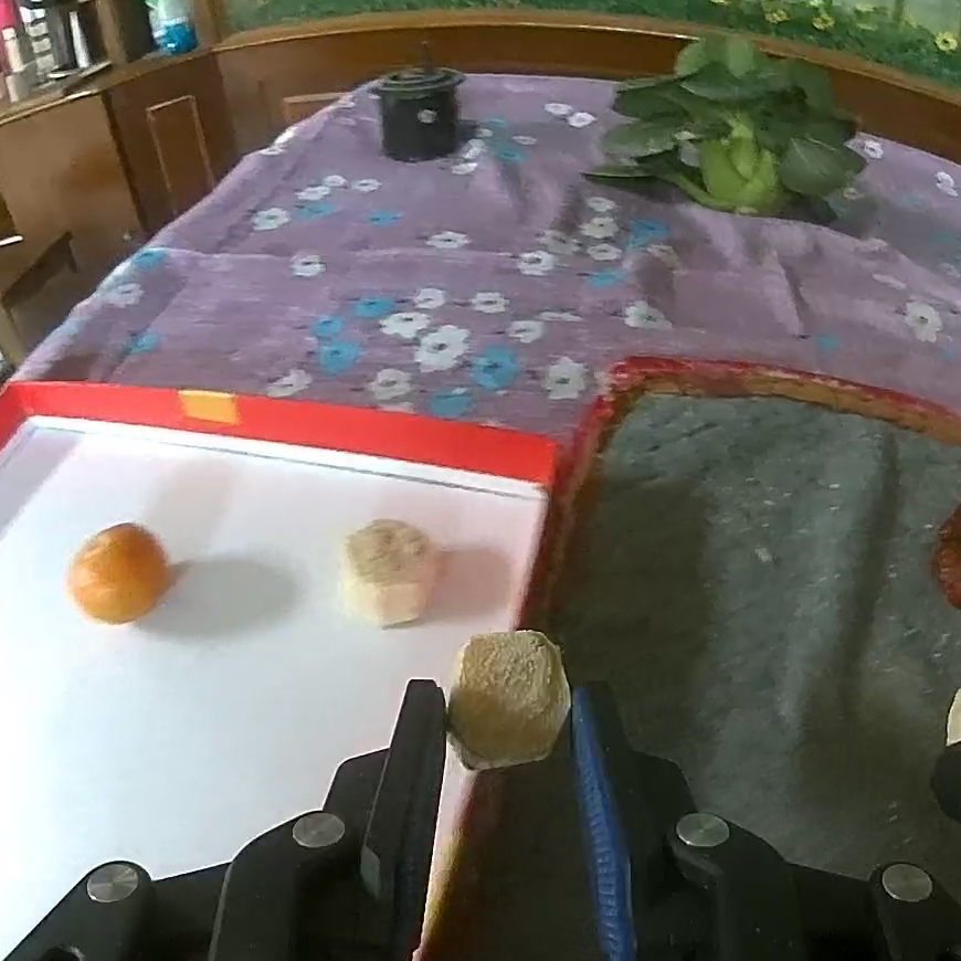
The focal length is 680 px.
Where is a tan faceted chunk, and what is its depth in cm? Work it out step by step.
Pixel: (510, 714)
Opposite edges: (502, 632), (514, 766)
Apparent span = √((514 − 502)² + (766 − 632)²) = 135 px
Real span ≈ 2.5 cm
Distance from the camera = focal length × real span ÷ apparent span = 680 × 2.5 ÷ 135 = 12.6 cm
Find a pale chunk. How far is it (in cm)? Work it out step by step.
Pixel: (387, 573)
Opposite edges: (390, 519), (390, 626)
Apparent span = 626 − 519 = 107 px
Real span ≈ 3.2 cm
Distance from the camera = focal length × real span ÷ apparent span = 680 × 3.2 ÷ 107 = 20.3 cm
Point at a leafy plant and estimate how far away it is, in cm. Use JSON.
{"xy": [740, 137], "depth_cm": 34.3}
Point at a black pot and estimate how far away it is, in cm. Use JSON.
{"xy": [416, 115], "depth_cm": 41.7}
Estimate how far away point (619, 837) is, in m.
0.079
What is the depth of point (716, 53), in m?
0.323
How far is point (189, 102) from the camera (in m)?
1.090
